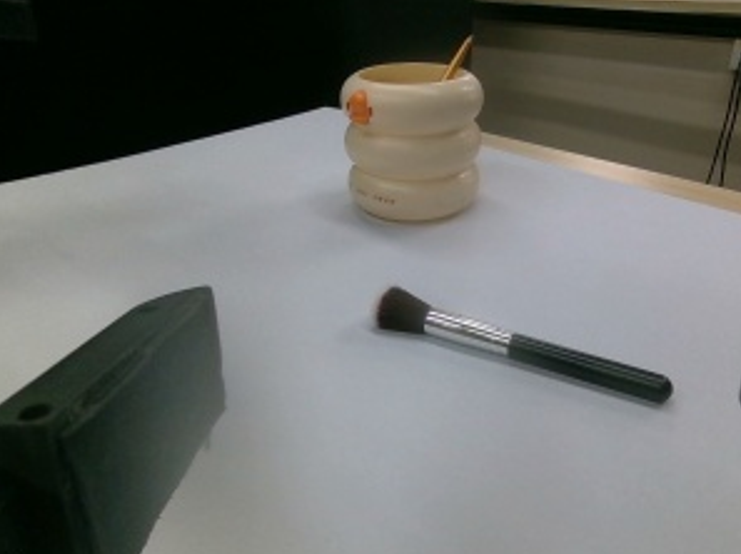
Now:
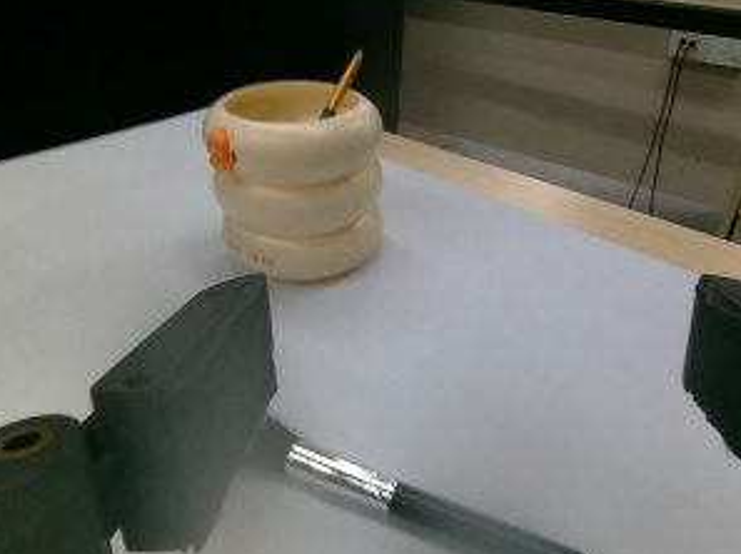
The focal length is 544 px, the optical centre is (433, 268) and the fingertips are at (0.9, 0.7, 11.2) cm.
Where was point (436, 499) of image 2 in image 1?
[544, 342]
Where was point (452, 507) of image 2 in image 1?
[558, 348]
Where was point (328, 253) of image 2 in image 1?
[437, 196]
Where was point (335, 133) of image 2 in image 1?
[448, 93]
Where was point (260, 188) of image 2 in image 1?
[386, 139]
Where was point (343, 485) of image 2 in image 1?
[470, 336]
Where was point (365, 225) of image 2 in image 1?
[466, 178]
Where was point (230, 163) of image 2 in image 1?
[367, 117]
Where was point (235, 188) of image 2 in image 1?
[366, 140]
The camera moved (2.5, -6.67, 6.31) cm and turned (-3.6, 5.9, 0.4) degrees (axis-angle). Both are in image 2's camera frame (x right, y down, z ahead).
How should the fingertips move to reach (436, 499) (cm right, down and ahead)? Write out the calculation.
In image 1: (544, 342)
Lens distortion: small
With the camera's turn undone = (544, 342) rotated by (3.6, -5.9, -0.4) degrees = (486, 306)
Shift in y = 306 - 499 = -193 px
Pixels from centre = 306 - 268 = 38 px
Depth = (focal length * move down - pixels from centre * move ahead) / shift = (544 * (-6.67) - 38 * 6.31) / (-193) = (-3628.48 - 239.78) / (-193) = -3868.26 / (-193) = 20.0 cm
Right of the camera = (x - centre x) * depth / focal length = (436 - 433) * 20.0 / 544 = 0.1 cm
Down from the camera = (y - centre y) * depth / focal length = (499 - 268) * 20.0 / 544 = 8.5 cm
Offset = (right, down, depth) - fingertips = (0.1, 8.5, 20.0) - (0.9, 0.7, 11.2) = (-0.8, 7.8, 8.8) cm
Between the fingers? no
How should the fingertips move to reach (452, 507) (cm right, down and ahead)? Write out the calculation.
In image 1: (558, 348)
Lens distortion: small
With the camera's turn undone = (558, 348) rotated by (3.6, -5.9, -0.4) degrees = (500, 312)
Shift in y = 312 - 507 = -195 px
Pixels from centre = 312 - 268 = 44 px
Depth = (focal length * move down - pixels from centre * move ahead) / shift = (544 * (-6.67) - 44 * 6.31) / (-195) = (-3628.48 - 277.64) / (-195) = -3906.12 / (-195) = 20.0 cm
Right of the camera = (x - centre x) * depth / focal length = (452 - 433) * 20.0 / 544 = 0.7 cm
Down from the camera = (y - centre y) * depth / focal length = (507 - 268) * 20.0 / 544 = 8.8 cm
Offset = (right, down, depth) - fingertips = (0.7, 8.8, 20.0) - (0.9, 0.7, 11.2) = (-0.2, 8.1, 8.8) cm
Between the fingers? no
